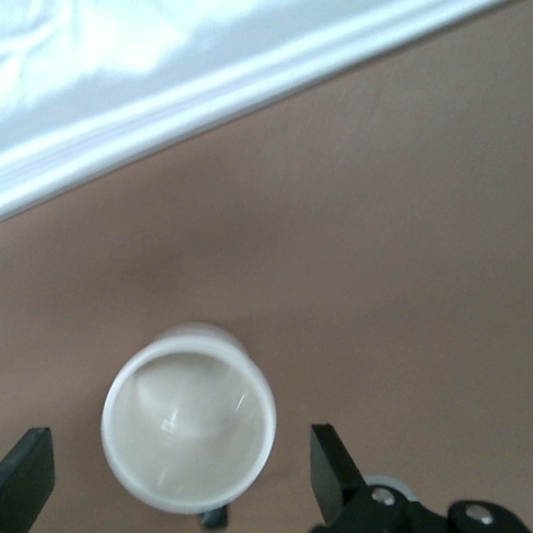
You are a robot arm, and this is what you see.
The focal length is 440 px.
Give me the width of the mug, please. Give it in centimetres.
10.0 cm
